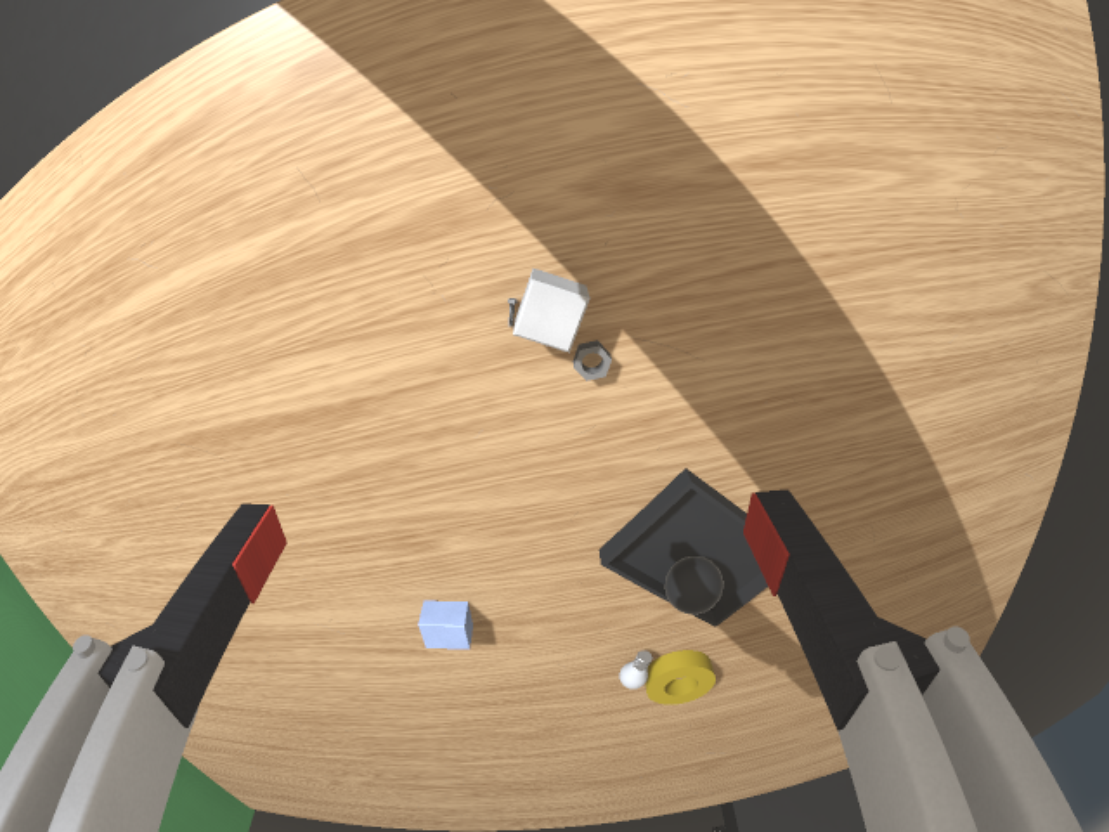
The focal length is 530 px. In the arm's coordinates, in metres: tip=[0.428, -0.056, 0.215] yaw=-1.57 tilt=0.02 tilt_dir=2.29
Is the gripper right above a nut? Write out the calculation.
Nut: pixel (595, 370)
Where the gripper would land: (529, 306)
Offset right in the image ≈ 0.035 m
Offset up in the image ≈ -0.046 m
Image right, in the arm's axes = (cos(yaw), sin(yaw)) = (cos(-1.57), sin(-1.57)) = (0.001, -1.000)
Image up, in the arm's axes = (-sin(yaw), cos(yaw)) = (1.000, 0.001)
Move = offset right * image right + offset up * image up = 0.035 * (0.001, -1.000) + (-0.046) * (1.000, 0.001) = (-0.046, -0.035) m
Target = tip + move = (0.428, -0.056) + (-0.046, -0.035) = (0.382, -0.091) m
Length of the move = sqrt((-0.046)^2 + (-0.035)^2) = 0.058 m
Lined up (within 0.02 m)? 0.058 >= 0.02, so no
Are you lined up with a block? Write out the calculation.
Block: pixel (551, 311)
Where the gripper would land: (529, 306)
Offset right in the image ≈ 0.011 m
Offset up in the image ≈ -0.003 m
Image right, in the arm's axes = (cos(yaw), sin(yaw)) = (cos(-1.57), sin(-1.57)) = (0.001, -1.000)
Image up, in the arm's axes = (-sin(yaw), cos(yaw)) = (1.000, 0.001)
Move = offset right * image right + offset up * image up = 0.011 * (0.001, -1.000) + (-0.003) * (1.000, 0.001) = (-0.003, -0.011) m
Target = tip + move = (0.428, -0.056) + (-0.003, -0.011) = (0.425, -0.067) m
Length of the move = sqrt((-0.003)^2 + (-0.011)^2) = 0.011 m
Lined up (within 0.02 m)? 0.011 < 0.02, so yes
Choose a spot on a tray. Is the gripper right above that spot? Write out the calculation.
Tray: pixel (685, 539)
Where the gripper would land: (529, 306)
Offset right in the image ≈ 0.102 m
Offset up in the image ≈ -0.180 m
Image right, in the arm's axes = (cos(yaw), sin(yaw)) = (cos(-1.57), sin(-1.57)) = (0.001, -1.000)
Image up, in the arm's axes = (-sin(yaw), cos(yaw)) = (1.000, 0.001)
Move = offset right * image right + offset up * image up = 0.102 * (0.001, -1.000) + (-0.180) * (1.000, 0.001) = (-0.180, -0.102) m
Target = tip + move = (0.428, -0.056) + (-0.180, -0.102) = (0.248, -0.158) m
Length of the move = sqrt((-0.180)^2 + (-0.102)^2) = 0.207 m
Lined up (within 0.02 m)? 0.207 >= 0.02, so no
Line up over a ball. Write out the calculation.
Ball: pixel (693, 585)
Where the gripper would land: (529, 306)
Offset right in the image ≈ 0.102 m
Offset up in the image ≈ -0.191 m
Image right, in the arm's axes = (cos(yaw), sin(yaw)) = (cos(-1.57), sin(-1.57)) = (0.001, -1.000)
Image up, in the arm's axes = (-sin(yaw), cos(yaw)) = (1.000, 0.001)
Move = offset right * image right + offset up * image up = 0.102 * (0.001, -1.000) + (-0.191) * (1.000, 0.001) = (-0.191, -0.102) m
Target = tip + move = (0.428, -0.056) + (-0.191, -0.102) = (0.237, -0.158) m
Length of the move = sqrt((-0.191)^2 + (-0.102)^2) = 0.217 m
Lined up to begin with (within 0.02 m)? 0.217 >= 0.02, so no
